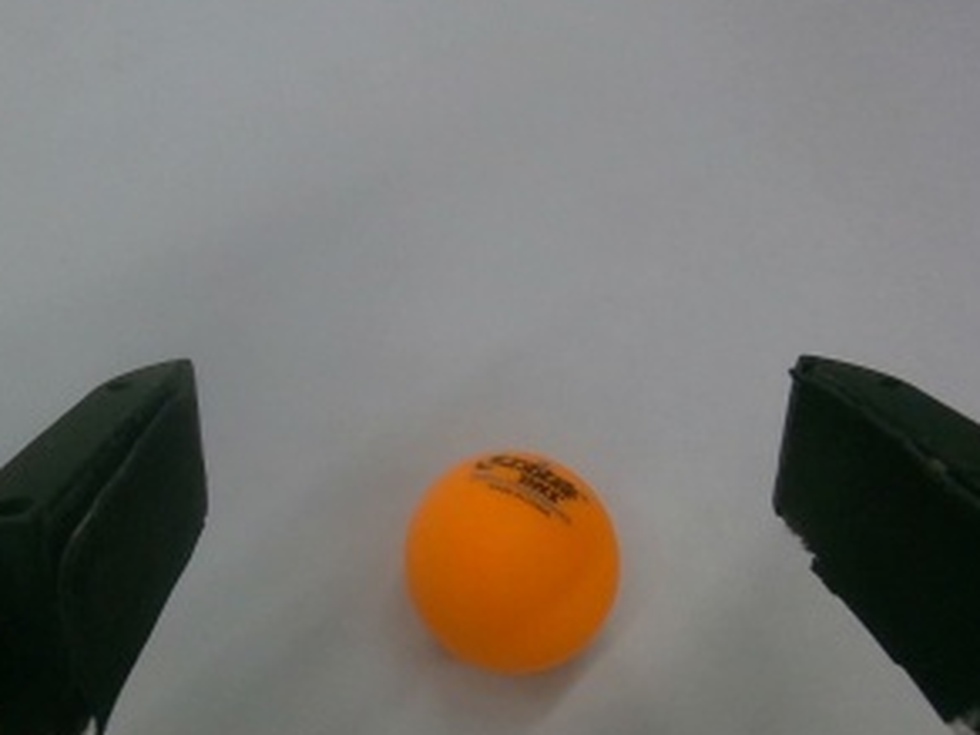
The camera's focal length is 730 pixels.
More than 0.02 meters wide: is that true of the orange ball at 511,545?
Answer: Yes.
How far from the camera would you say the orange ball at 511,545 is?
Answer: Approx. 123 millimeters.
